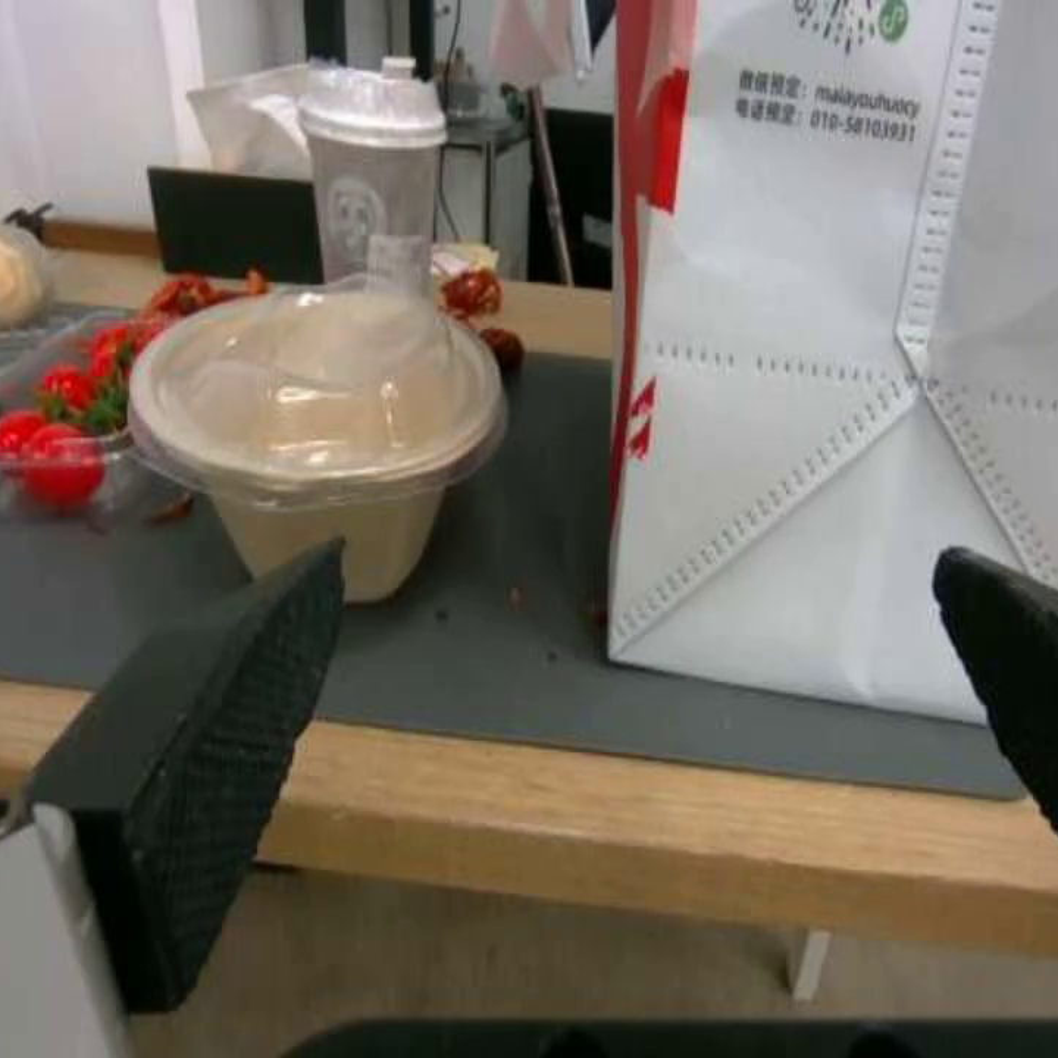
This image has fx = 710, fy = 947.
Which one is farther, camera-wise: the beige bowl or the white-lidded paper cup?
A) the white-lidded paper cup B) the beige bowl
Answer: A)
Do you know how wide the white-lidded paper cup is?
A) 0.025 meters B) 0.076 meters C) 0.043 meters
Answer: B)
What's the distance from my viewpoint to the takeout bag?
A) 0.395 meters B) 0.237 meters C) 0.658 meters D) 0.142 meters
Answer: B)
